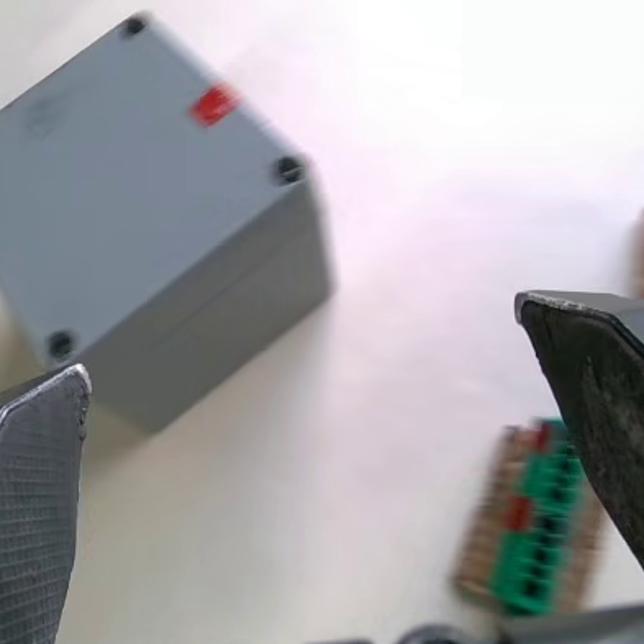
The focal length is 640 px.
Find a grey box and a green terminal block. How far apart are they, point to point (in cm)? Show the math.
Grey box: at (148, 241), depth ≈ 13.8 cm
Green terminal block: at (541, 517), depth ≈ 14.5 cm
Difference in the image plane ≈ 10.8 cm
Depth difference = 14.5 − 13.8 = 0.7 cm
Total distance = √(difference in the image plane² + depth difference²) = √(10.8² + 0.7²) = 10.8 cm
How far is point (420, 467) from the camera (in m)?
0.161
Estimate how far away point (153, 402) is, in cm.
16.3
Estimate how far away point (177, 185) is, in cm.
14.3
